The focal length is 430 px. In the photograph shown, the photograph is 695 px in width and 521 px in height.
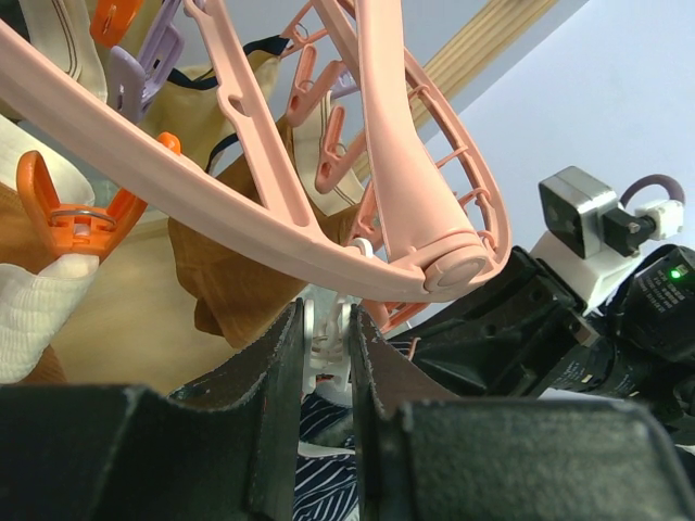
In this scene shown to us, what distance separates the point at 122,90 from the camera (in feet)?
0.66

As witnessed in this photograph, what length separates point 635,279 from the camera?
0.27 m

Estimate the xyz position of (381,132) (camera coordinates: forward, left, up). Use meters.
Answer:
(0.161, -0.014, 0.049)

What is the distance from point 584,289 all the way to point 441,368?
9.6 cm

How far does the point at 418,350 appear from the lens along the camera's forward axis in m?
0.26

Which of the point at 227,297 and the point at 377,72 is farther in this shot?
the point at 227,297

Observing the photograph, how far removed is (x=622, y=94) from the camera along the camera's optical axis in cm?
80.0

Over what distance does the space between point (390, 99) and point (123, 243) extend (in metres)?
0.50

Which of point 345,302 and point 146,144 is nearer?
point 146,144

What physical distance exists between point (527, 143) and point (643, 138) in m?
0.20

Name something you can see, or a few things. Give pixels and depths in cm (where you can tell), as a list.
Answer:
- pale clip (325, 353): 14.2 cm
- underwear (327, 478)

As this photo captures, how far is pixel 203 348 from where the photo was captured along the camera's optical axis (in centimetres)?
55.7

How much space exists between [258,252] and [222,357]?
488 mm

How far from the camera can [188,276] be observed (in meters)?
0.40

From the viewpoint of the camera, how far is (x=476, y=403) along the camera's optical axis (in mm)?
34

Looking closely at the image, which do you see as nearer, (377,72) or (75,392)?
(75,392)

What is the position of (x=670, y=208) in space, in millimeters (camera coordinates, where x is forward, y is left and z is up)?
(222, -171, 29)

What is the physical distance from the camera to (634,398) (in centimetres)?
30.5
